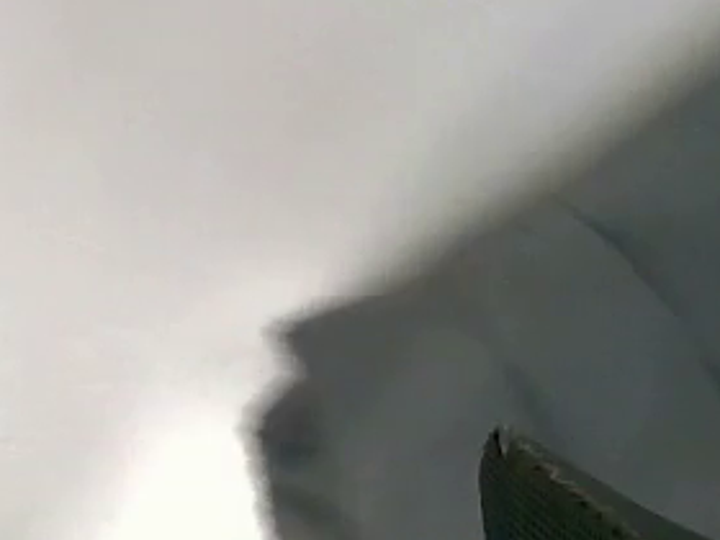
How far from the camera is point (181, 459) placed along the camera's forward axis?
1.146 ft

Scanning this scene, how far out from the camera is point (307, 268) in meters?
0.350

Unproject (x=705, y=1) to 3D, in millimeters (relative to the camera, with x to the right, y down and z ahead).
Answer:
(110, -86, 346)

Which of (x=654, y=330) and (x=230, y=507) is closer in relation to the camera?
(x=654, y=330)

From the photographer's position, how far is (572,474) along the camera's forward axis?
0.407 feet

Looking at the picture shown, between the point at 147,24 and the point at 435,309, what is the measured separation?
147 mm

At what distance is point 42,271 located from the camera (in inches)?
14.14

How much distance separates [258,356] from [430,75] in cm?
11.2

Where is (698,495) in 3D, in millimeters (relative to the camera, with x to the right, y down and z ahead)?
(100, 67, 313)

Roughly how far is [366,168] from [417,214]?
0.024 m

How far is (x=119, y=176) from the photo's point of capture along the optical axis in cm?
35.9

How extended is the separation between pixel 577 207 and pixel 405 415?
86 mm

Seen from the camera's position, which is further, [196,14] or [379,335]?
[196,14]

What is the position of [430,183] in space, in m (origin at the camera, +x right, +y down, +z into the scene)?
(0.023, -0.029, 0.349)

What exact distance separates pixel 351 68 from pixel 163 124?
0.069m

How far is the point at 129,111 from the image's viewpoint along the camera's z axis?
1.182ft

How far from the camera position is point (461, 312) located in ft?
1.061

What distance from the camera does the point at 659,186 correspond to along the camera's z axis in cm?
33.1

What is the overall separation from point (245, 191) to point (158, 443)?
0.094 m

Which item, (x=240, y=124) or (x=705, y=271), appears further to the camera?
(x=240, y=124)

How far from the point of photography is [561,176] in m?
0.343
